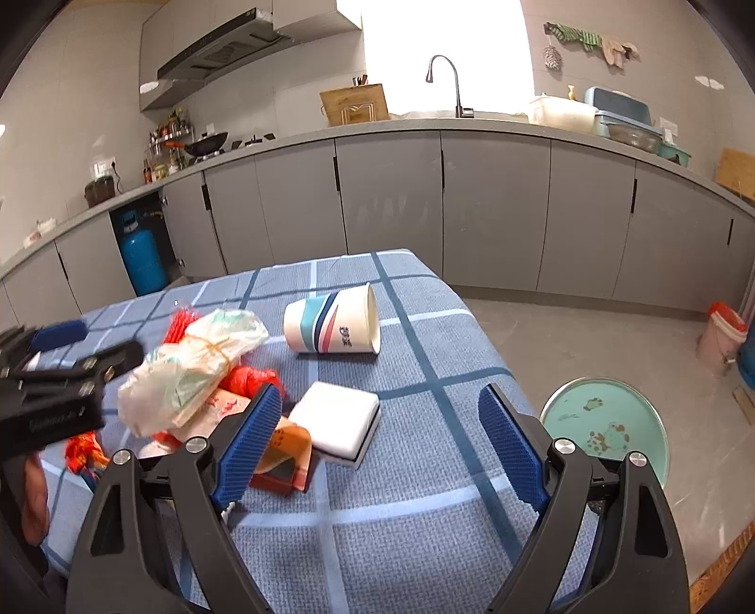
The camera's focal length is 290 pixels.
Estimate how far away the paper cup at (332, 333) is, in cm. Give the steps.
True size ≈ 5.6 cm
Edge pixels: (327, 295), (335, 354)
Size in pixels = sqrt((335 - 327)^2 + (354 - 295)^2) = 60 px
Distance = focal length * true size / size in pixels = 290 * 5.6 / 60 = 27.1 cm
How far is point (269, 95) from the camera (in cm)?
144.3
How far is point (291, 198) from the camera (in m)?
1.224
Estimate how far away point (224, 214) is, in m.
1.370
